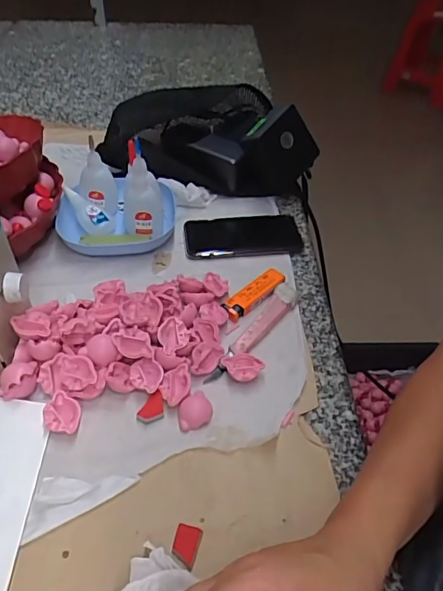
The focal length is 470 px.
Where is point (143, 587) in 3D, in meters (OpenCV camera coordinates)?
(-0.047, 0.179, 0.289)

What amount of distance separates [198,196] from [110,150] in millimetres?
142

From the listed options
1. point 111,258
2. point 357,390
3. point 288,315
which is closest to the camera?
point 288,315

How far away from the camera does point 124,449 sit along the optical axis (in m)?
0.379

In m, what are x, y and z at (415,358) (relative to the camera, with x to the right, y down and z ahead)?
(0.516, 0.167, 1.258)

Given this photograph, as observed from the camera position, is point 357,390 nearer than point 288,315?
No

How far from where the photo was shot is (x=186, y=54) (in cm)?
105.2

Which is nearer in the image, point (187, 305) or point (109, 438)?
point (109, 438)

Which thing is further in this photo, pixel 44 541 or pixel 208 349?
pixel 208 349

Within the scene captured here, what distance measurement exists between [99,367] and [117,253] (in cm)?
16.7

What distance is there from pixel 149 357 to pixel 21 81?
0.797 m

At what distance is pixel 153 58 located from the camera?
1.045m

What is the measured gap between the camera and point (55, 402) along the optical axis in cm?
39.3

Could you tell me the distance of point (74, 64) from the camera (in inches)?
40.82

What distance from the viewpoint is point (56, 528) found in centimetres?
33.3

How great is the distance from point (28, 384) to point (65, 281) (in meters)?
0.151

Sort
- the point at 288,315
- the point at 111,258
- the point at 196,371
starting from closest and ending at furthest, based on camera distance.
the point at 196,371 → the point at 288,315 → the point at 111,258

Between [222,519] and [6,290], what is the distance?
0.250 metres

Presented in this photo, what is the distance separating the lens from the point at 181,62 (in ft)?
3.367

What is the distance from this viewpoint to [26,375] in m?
0.394

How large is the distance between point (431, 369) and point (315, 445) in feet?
0.367

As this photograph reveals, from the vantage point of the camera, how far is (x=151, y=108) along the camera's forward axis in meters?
0.693

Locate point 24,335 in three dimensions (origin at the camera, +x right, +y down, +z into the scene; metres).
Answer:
(-0.171, 0.035, 0.410)
